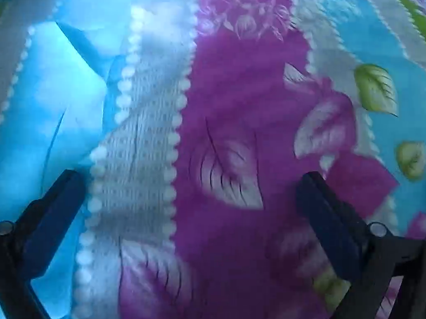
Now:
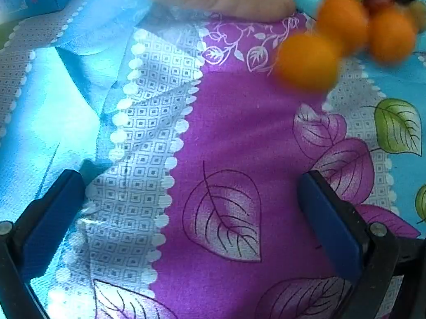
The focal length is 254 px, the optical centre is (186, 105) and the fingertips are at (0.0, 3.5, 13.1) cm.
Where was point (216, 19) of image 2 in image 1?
out of view
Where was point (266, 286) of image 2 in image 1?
[271, 230]
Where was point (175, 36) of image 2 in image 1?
[168, 13]
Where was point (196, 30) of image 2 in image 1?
[187, 6]
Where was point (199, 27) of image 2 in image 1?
[190, 3]
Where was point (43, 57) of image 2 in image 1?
[44, 32]
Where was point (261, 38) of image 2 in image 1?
[247, 8]
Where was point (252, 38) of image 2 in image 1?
[239, 9]
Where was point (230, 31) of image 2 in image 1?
[218, 5]
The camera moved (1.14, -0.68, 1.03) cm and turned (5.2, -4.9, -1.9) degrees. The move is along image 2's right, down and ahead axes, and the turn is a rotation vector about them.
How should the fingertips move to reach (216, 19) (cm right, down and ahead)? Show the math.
In image 1: out of view, so can't triangulate
Depth by eye ≈ 14.5 cm
Right of the camera ≈ 1.8 cm
Down from the camera ≈ -5.2 cm
Offset = (right, down, depth) − fingertips = (1.8, -5.2, 14.5) − (0.0, 3.5, 13.1) = (1.8, -8.7, 1.4) cm
Between the fingers? no
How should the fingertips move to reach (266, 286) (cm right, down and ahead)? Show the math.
In image 1: (271, 230)
Lens distortion: too large to triangulate
Depth by eye ≈ 7.3 cm
Right of the camera ≈ 3.0 cm
Down from the camera ≈ 6.8 cm
Offset = (right, down, depth) − fingertips = (3.0, 6.8, 7.3) − (0.0, 3.5, 13.1) = (3.0, 3.3, -5.8) cm
Between the fingers? no
